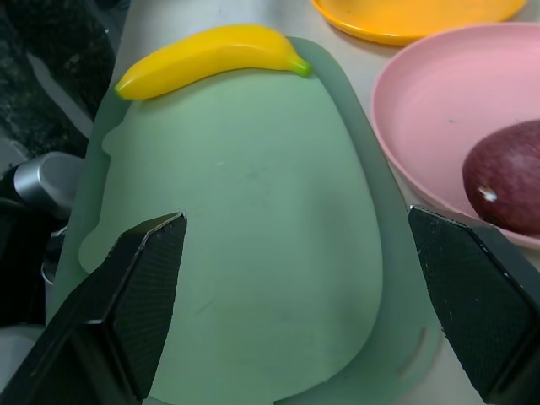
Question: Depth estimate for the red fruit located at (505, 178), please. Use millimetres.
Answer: 162

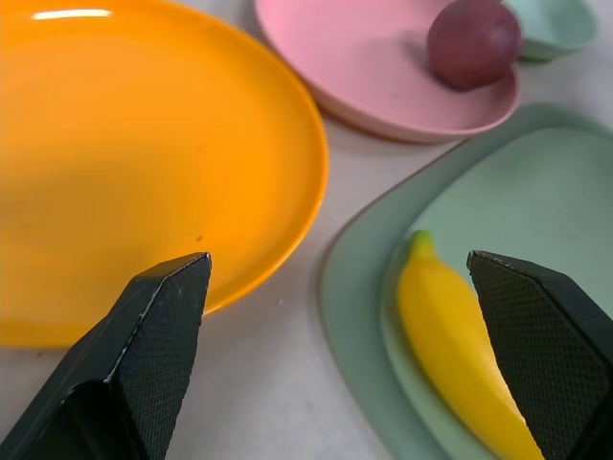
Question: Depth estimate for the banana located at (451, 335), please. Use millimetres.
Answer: 139

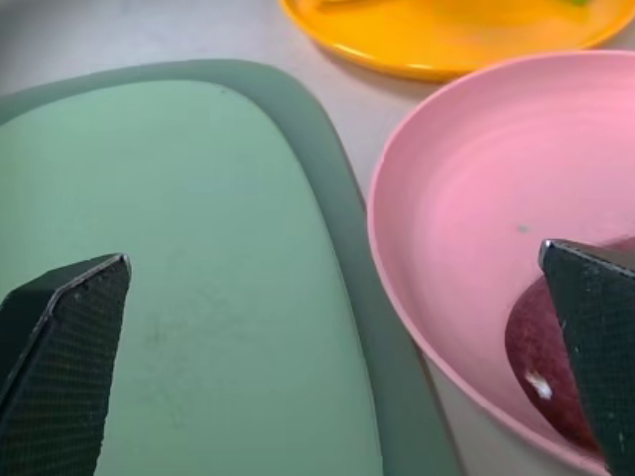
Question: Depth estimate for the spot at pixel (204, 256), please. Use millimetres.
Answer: 243

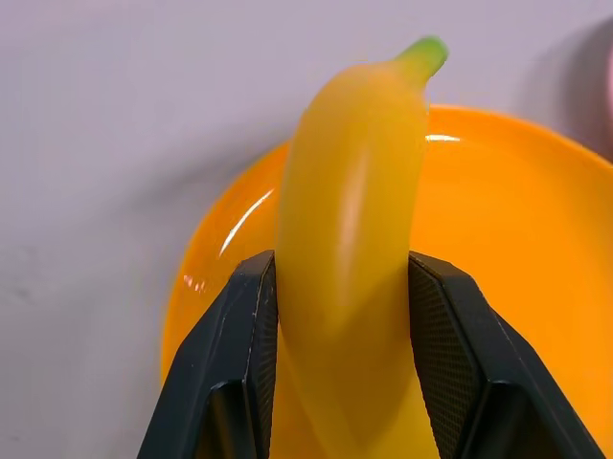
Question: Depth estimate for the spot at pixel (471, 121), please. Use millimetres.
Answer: 173

